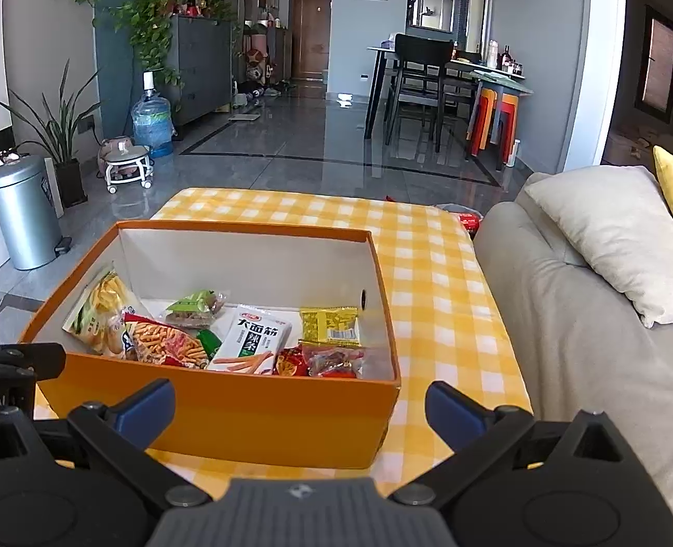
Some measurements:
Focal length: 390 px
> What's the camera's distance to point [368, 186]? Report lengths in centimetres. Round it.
Depth: 201 cm.
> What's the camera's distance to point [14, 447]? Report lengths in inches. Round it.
Around 2 in.
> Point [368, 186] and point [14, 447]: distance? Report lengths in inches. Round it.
Estimated: 80 in.
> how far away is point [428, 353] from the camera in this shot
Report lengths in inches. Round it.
Around 17 in.
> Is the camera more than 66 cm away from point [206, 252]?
No
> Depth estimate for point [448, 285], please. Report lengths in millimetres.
539 mm from the camera.
